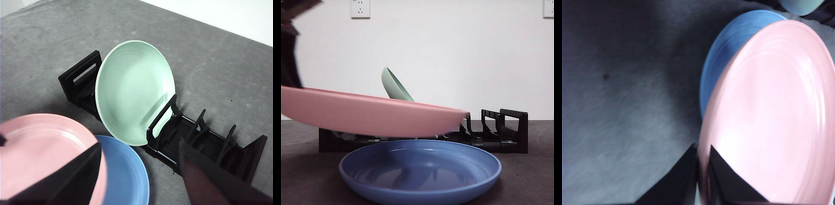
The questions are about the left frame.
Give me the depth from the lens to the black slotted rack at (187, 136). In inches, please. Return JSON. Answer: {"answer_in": 13.0}
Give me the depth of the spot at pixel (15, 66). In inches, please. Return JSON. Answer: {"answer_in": 21.3}
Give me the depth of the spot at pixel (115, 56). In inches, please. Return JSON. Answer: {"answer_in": 13.4}
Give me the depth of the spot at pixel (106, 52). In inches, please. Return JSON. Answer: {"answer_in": 23.1}
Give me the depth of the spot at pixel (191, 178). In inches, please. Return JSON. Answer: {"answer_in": 3.9}
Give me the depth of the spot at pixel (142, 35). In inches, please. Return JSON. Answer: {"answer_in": 25.3}
